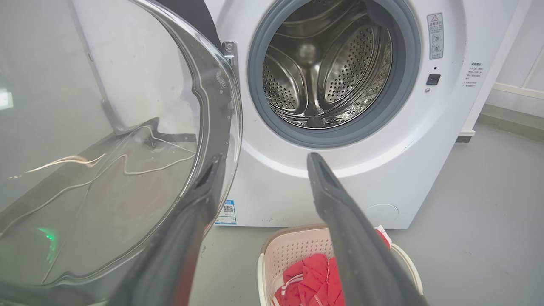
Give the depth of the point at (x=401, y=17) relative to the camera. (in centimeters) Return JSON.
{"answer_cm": 35.9}
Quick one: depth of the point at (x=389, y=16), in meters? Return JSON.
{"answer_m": 0.368}
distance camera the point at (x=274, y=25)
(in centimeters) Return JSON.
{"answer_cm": 38.0}
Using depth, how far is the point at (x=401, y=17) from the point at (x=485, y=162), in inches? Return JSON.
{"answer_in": 42.2}
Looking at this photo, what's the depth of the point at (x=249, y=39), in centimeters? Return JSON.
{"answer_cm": 39.5}
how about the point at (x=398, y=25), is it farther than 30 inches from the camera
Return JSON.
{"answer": false}
